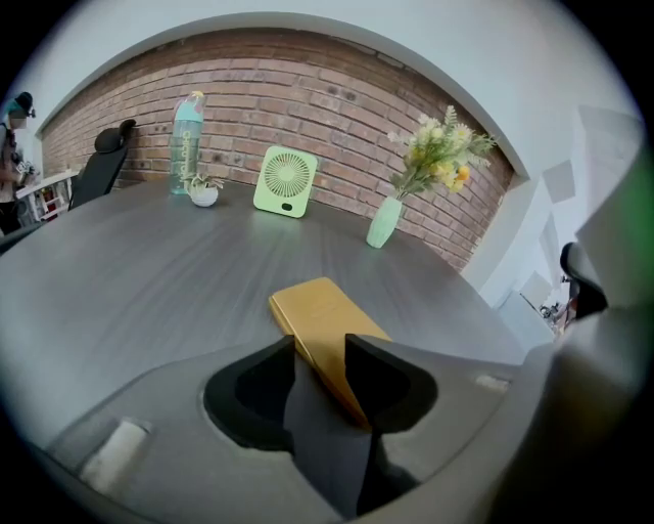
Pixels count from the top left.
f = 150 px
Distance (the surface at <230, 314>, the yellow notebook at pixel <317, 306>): 8.3 cm
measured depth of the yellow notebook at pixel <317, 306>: 14.5 cm
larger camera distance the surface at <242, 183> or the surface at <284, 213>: The surface at <242, 183>
